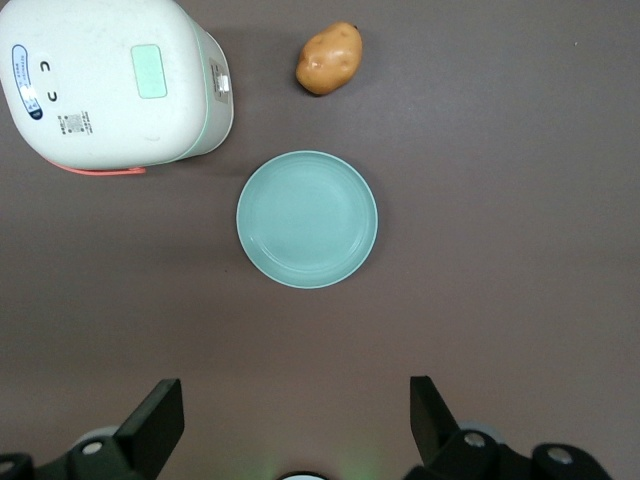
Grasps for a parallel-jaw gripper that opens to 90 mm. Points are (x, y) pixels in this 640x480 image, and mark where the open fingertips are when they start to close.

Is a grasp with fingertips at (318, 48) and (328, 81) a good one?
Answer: No

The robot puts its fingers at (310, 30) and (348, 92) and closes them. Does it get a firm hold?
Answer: Yes

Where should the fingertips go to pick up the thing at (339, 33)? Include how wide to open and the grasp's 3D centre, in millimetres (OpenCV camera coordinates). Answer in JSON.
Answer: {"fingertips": [[312, 29], [347, 93]], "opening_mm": 88, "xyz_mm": [7, -226, 483]}

